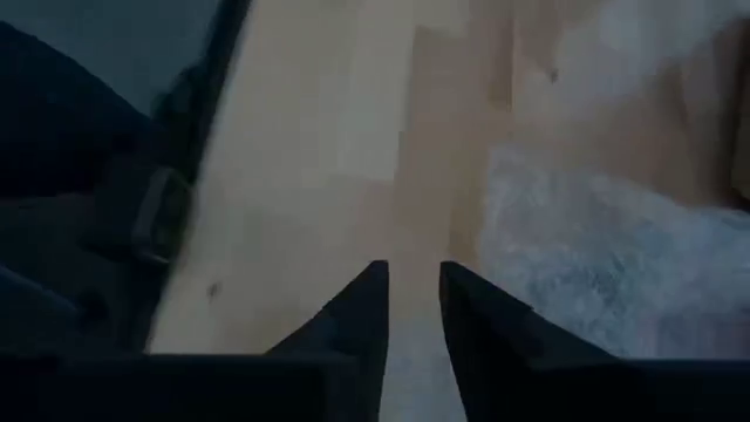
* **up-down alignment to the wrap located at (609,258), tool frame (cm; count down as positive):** 7.0
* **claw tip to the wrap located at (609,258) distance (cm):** 22.6
